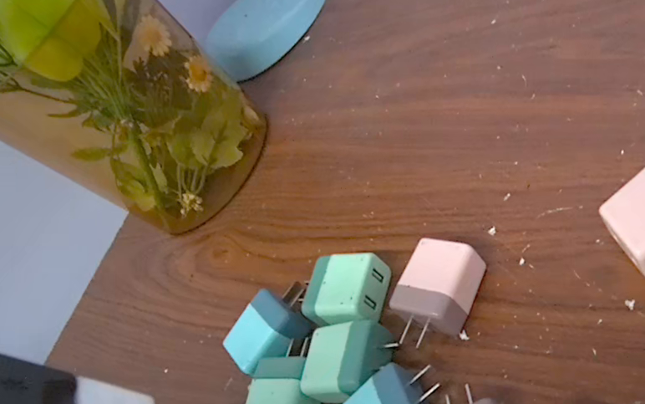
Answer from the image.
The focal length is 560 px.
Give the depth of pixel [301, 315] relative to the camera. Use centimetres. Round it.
~42 cm

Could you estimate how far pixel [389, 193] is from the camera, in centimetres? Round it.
~46 cm

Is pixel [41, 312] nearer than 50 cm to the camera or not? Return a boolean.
False

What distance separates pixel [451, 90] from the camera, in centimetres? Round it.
~49 cm

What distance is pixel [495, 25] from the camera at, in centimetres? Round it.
~50 cm

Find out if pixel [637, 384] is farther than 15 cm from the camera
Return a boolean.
True

